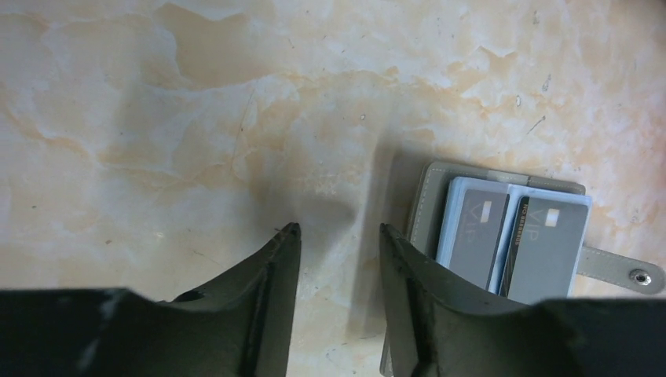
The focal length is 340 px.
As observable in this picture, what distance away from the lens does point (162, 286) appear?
13.5 cm

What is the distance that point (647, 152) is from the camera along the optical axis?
26.1 centimetres

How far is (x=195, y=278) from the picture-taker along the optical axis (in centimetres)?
13.9

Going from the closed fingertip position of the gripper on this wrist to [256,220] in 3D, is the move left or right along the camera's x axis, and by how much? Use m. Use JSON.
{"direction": "left", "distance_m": 0.035}

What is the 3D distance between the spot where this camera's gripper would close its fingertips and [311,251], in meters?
0.019

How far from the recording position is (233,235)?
0.143 m

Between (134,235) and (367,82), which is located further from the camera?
(367,82)

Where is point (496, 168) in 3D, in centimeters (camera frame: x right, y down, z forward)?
(9.3, -1.2, 19.8)

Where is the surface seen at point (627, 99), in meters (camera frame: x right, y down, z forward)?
(0.206, -0.064, 0.239)

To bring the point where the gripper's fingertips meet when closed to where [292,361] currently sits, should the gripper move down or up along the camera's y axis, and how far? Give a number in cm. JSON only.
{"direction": "down", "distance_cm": 6.5}

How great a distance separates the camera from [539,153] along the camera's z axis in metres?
0.211

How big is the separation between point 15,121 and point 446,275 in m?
0.143

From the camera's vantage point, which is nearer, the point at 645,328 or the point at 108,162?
the point at 645,328

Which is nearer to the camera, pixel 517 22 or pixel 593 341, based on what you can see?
pixel 593 341

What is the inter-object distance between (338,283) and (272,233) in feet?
0.142

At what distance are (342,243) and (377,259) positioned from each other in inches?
0.90

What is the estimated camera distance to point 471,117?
18.4 cm

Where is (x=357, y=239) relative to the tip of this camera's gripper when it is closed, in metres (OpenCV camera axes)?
(0.009, 0.006, 0.019)

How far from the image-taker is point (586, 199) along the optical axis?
0.698ft

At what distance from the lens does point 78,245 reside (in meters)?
0.121

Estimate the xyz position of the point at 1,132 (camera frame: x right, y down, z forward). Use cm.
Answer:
(-10.8, -1.8, 10.8)

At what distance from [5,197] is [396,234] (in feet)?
0.447

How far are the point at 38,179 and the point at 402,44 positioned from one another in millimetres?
155

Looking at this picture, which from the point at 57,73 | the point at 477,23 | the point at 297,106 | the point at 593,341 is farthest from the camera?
the point at 477,23

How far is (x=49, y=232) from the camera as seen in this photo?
117 mm

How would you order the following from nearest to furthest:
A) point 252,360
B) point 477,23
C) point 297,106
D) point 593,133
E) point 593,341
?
point 593,341 → point 252,360 → point 297,106 → point 477,23 → point 593,133

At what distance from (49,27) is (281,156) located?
3.45 inches
